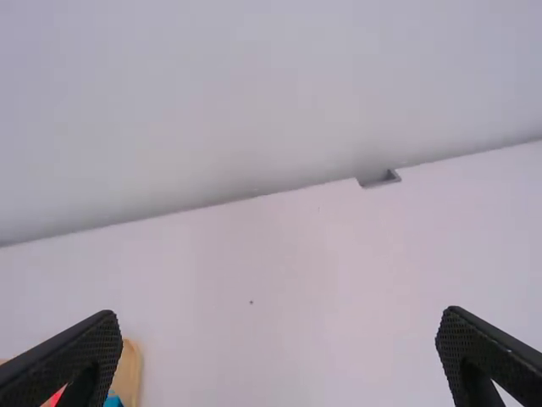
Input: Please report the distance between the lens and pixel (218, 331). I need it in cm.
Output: Approximately 35.0 centimeters.
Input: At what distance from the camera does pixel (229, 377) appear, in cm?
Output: Approximately 31.4 centimeters.
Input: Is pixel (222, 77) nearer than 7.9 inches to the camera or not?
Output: No.
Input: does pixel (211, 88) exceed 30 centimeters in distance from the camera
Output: Yes.
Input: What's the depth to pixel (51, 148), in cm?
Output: Approximately 42.3 centimeters.
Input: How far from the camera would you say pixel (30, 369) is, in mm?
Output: Approximately 62 millimeters.
